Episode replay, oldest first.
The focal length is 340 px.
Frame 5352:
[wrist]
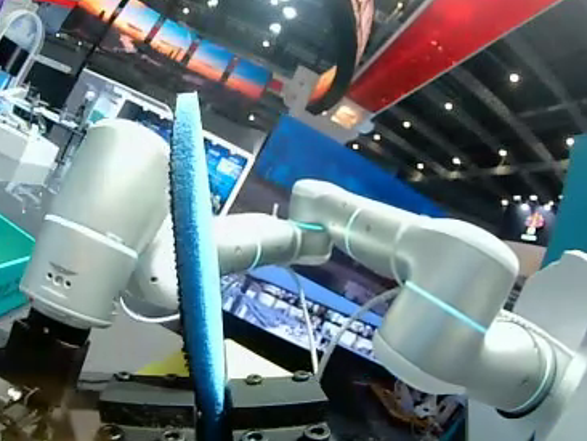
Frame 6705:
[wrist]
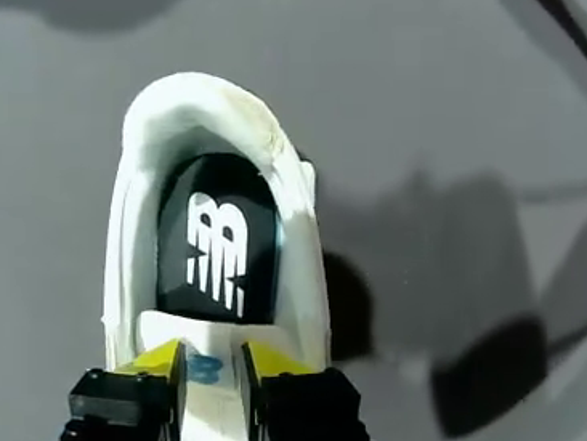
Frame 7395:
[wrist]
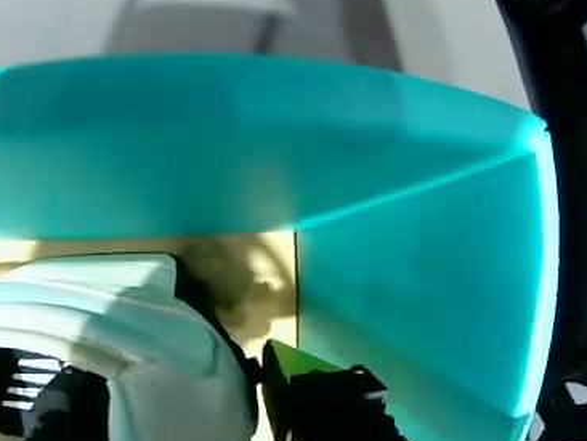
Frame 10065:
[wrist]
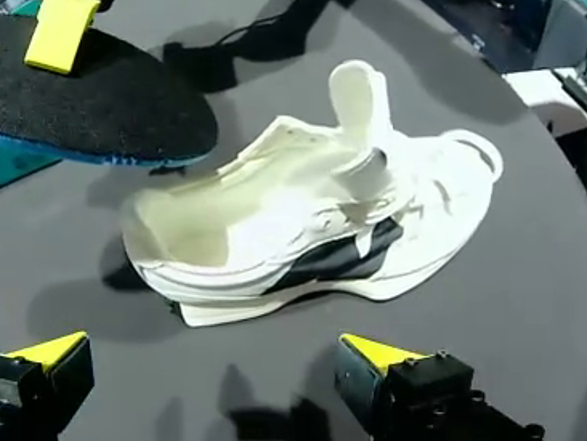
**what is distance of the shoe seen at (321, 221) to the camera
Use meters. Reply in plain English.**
That's 0.18m.

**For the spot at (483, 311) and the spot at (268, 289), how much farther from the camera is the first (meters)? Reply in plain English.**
Looks like 0.04m.

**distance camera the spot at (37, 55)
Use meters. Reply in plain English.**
0.09m from the camera.

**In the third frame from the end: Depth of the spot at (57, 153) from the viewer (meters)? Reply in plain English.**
The spot at (57, 153) sits about 0.20m away.

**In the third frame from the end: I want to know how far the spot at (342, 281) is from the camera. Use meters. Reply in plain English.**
Estimated at 0.20m.

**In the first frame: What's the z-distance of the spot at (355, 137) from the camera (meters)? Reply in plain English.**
Maybe 6.82m.

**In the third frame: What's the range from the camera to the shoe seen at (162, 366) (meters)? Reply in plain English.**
0.07m.

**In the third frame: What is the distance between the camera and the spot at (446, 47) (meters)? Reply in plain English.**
The spot at (446, 47) sits about 0.24m away.

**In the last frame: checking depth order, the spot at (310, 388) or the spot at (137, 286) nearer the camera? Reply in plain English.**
The spot at (310, 388) is nearer.

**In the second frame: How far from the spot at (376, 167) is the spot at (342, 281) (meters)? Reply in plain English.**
About 0.07m, straight-line.

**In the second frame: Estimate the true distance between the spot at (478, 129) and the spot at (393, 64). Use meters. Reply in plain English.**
Just about 0.08m.

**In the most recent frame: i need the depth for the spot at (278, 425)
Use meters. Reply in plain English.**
The depth is 0.22m.

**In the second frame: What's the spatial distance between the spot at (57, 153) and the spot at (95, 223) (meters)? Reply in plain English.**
I get 0.07m.

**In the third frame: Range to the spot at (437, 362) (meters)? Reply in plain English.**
I'd estimate 0.08m.

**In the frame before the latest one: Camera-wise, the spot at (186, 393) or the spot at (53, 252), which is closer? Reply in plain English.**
The spot at (186, 393) is nearer.

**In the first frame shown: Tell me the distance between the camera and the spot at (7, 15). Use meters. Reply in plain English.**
Its depth is about 3.34m.

